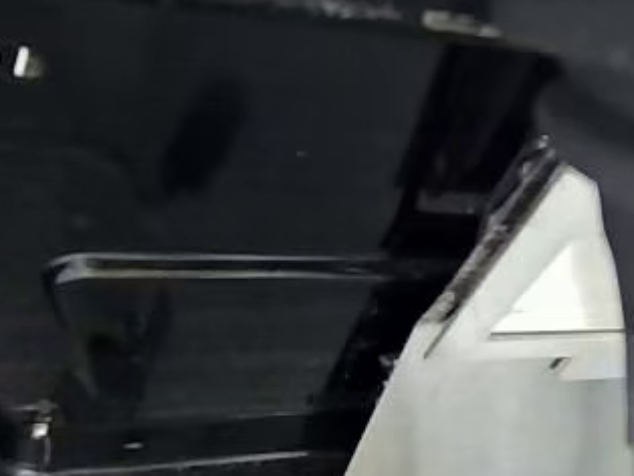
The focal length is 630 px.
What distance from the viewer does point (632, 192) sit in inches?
2.52

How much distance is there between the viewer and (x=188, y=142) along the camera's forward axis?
174mm

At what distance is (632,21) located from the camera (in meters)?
0.055

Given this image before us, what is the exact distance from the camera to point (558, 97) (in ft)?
0.228
